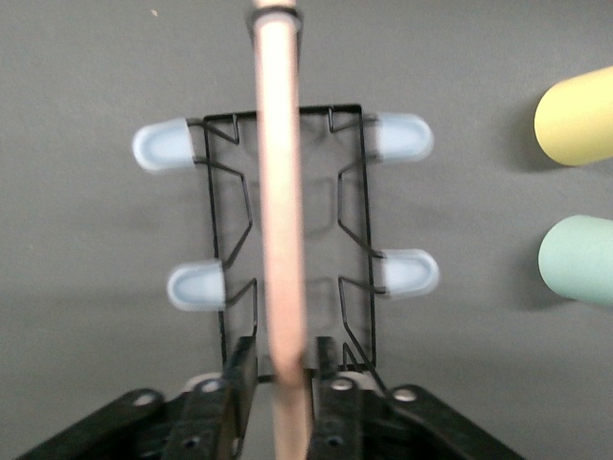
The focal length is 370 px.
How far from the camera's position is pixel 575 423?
1.156 ft

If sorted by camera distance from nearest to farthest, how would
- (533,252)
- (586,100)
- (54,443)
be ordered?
(54,443)
(586,100)
(533,252)

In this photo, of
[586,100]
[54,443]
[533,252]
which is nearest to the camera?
[54,443]

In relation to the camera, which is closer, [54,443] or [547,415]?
[54,443]

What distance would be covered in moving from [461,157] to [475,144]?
0.018m

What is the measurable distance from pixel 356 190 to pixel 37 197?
0.272m

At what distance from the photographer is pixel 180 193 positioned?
31.8 cm

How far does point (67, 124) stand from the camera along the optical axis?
0.308m

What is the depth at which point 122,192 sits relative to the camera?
315mm

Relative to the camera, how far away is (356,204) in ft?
1.072

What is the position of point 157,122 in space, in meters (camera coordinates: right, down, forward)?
(-0.129, -0.095, 0.313)

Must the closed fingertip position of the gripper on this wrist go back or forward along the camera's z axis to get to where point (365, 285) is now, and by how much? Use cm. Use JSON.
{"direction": "forward", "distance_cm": 16.7}

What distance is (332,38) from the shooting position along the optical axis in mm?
316

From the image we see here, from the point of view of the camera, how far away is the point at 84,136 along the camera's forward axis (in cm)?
31.0

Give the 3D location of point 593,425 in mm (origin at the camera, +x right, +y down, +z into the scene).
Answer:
(272, 184, 354)

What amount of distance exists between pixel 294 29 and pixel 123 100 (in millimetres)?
231

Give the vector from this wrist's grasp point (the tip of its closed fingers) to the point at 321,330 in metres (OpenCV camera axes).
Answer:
(0.021, 0.024, 0.169)

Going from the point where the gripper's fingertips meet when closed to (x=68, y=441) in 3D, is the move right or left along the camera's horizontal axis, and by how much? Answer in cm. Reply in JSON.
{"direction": "left", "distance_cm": 5.1}

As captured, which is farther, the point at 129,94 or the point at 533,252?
the point at 533,252

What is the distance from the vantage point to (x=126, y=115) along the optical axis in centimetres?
31.1

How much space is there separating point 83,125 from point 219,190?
0.125 metres

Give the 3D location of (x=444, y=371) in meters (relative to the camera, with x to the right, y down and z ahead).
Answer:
(0.125, 0.127, 0.342)

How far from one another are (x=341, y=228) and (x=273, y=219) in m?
0.190

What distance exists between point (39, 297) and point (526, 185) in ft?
1.444

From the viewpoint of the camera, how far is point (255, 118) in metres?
0.317

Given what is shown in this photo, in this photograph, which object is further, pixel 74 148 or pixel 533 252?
pixel 533 252

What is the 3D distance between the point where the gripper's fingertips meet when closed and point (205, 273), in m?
0.067
